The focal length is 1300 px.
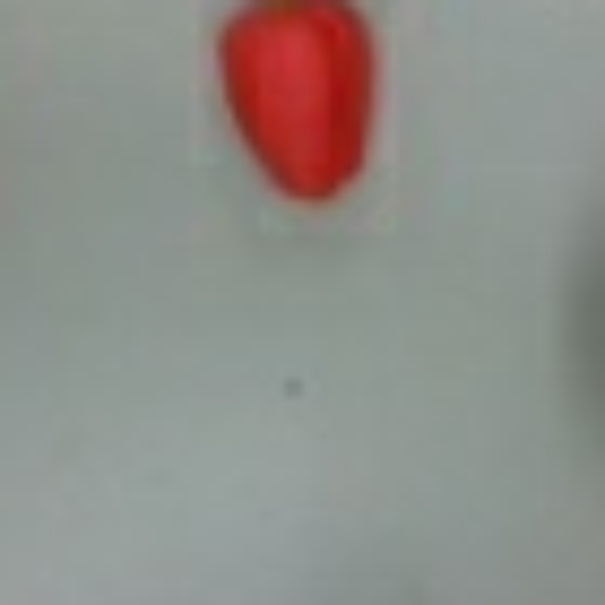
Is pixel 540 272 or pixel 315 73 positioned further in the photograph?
pixel 540 272

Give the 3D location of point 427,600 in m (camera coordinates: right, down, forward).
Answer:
(0.035, 0.083, 0.359)

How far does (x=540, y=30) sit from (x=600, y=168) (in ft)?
0.119

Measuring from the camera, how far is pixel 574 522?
0.350 meters

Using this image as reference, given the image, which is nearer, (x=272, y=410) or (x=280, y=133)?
(x=280, y=133)

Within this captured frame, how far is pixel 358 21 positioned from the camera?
0.952ft

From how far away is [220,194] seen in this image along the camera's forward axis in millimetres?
321

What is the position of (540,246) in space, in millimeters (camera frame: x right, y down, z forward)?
(59, -14, 323)

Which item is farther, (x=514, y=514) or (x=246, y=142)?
(x=514, y=514)

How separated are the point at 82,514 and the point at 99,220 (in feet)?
0.271

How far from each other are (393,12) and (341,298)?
7.0 centimetres

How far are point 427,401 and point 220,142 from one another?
0.085 metres

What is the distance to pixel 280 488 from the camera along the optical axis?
0.348 m

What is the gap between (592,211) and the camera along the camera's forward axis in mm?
320

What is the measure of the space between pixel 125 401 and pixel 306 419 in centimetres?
4.7

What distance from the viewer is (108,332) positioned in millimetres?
334

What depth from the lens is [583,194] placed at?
1.045 feet

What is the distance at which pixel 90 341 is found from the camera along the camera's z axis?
33.5cm

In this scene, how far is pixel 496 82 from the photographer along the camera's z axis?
0.310 meters

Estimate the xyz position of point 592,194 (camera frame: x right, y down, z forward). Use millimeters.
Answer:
(70, -26, 318)

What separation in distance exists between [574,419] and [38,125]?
15.4 centimetres
